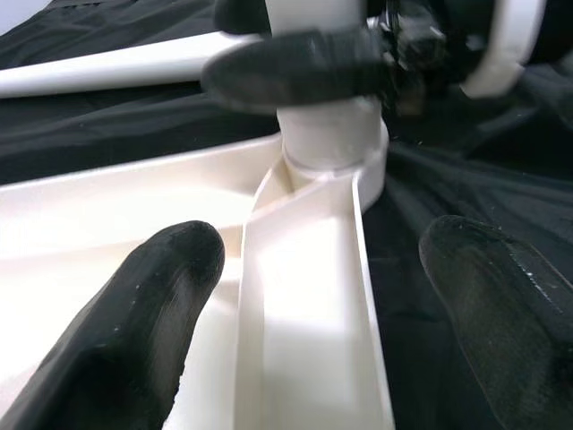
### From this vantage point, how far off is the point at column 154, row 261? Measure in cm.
7.2 centimetres

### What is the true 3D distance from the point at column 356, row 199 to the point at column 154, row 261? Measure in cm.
10.6 centimetres

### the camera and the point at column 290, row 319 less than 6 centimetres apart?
no

